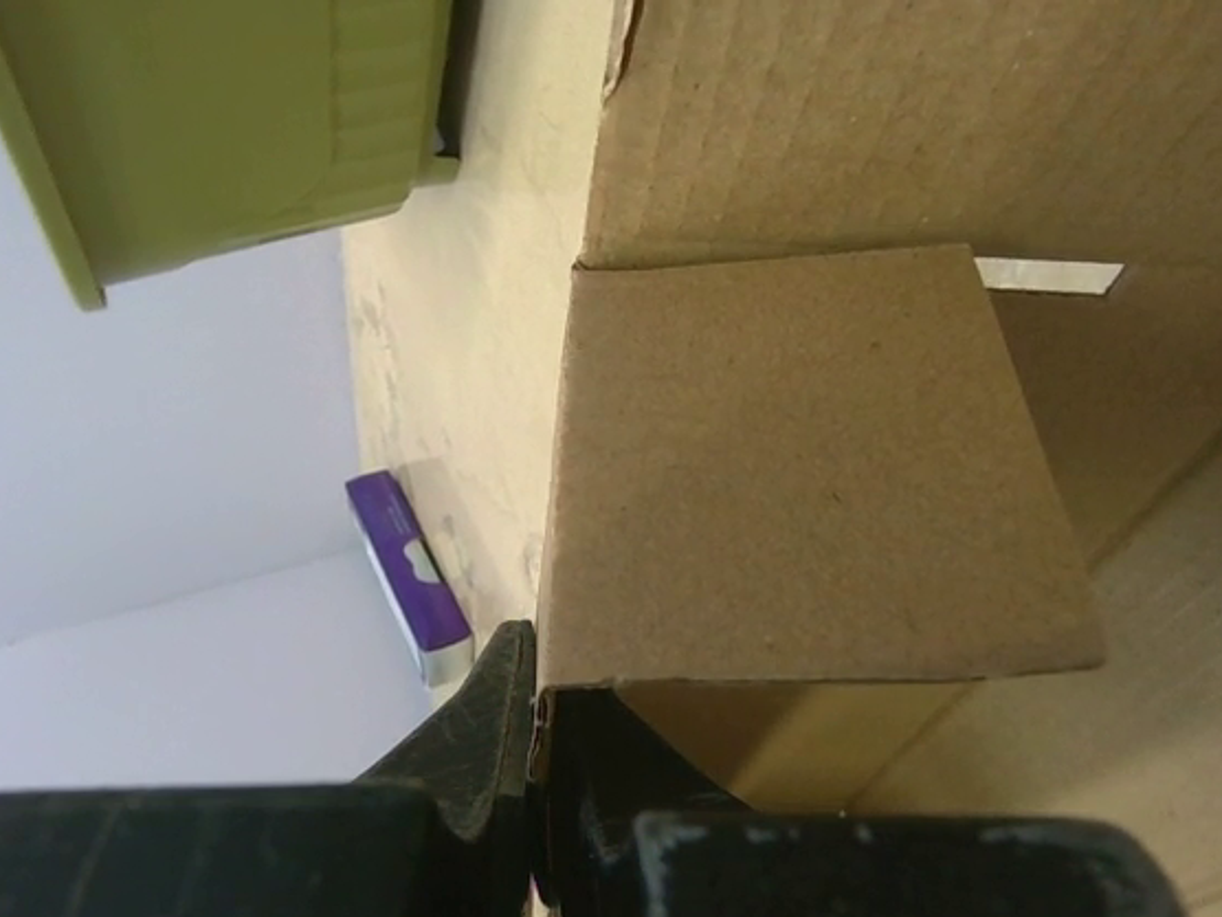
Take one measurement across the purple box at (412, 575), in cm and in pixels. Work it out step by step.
Actual size: about 4.1 cm
Edge pixels: (384, 588), (434, 565)
Size in pixels = sqrt((434 - 384)^2 + (588 - 565)^2) = 55 px
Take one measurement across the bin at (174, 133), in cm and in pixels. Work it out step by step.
Actual size: about 15.9 cm
Edge pixels: (12, 153), (434, 153)
Size in pixels = 434 - 12 = 422 px
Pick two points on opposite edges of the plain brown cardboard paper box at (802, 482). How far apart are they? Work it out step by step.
Actual size: about 5.1 cm
Edge pixels: (550, 499), (1045, 466)
Size in pixels = sqrt((1045 - 550)^2 + (499 - 466)^2) = 496 px
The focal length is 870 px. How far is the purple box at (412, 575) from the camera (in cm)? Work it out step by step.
Distance = focal length * actual size / size in pixels = 870 * 4.1 / 55 = 64.9 cm
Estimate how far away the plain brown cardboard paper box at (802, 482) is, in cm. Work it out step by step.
Distance = focal length * actual size / size in pixels = 870 * 5.1 / 496 = 8.9 cm
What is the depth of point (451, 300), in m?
0.45
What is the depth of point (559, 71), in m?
0.28
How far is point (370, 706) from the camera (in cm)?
92.0
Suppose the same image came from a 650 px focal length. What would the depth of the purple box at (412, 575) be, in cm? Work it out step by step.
Distance = focal length * actual size / size in pixels = 650 * 4.1 / 55 = 48.5 cm
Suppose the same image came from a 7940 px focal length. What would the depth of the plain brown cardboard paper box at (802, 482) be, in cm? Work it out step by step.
Distance = focal length * actual size / size in pixels = 7940 * 5.1 / 496 = 81.6 cm
